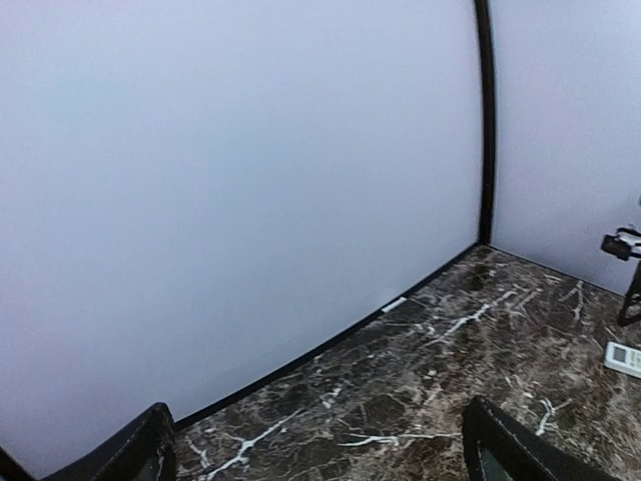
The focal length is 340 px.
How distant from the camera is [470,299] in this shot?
2.166 ft

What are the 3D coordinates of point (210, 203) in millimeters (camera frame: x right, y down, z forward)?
(-133, -50, 438)

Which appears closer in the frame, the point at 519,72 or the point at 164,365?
the point at 164,365

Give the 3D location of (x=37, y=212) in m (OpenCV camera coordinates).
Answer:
(-0.315, -0.033, 0.306)

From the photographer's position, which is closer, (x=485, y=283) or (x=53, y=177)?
(x=53, y=177)

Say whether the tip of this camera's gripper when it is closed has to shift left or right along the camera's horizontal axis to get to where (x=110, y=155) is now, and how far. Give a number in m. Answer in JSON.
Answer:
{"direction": "left", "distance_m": 0.236}

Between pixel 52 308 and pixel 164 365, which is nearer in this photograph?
pixel 52 308

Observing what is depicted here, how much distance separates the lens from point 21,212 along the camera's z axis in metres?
0.293

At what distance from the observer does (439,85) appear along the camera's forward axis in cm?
64.2

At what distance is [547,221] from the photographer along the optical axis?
0.744 m

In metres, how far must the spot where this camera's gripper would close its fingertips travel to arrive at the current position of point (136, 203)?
0.371

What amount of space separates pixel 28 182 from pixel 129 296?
0.194 meters

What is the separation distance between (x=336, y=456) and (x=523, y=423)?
272 millimetres

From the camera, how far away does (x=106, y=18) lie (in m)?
0.285

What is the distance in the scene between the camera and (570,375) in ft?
1.391

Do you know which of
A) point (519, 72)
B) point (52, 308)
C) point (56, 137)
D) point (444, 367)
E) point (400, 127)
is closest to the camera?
point (56, 137)

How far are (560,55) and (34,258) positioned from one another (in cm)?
102.1

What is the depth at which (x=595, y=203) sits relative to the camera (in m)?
0.614

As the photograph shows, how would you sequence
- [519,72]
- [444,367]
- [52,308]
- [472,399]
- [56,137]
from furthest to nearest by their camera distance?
[519,72] > [444,367] > [472,399] > [52,308] > [56,137]

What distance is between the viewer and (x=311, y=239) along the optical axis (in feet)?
1.818

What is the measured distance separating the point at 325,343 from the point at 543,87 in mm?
761

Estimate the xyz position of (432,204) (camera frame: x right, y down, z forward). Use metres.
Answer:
(0.266, -0.082, 0.728)

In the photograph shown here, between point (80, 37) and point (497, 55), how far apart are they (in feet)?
2.837

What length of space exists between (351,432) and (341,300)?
0.257 meters

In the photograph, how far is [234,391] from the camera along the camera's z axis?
0.546m

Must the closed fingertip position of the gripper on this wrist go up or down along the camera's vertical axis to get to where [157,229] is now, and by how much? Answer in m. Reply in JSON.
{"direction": "up", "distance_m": 0.069}

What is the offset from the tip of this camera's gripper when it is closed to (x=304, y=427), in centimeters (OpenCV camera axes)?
(-1.3, 21.6, 35.9)
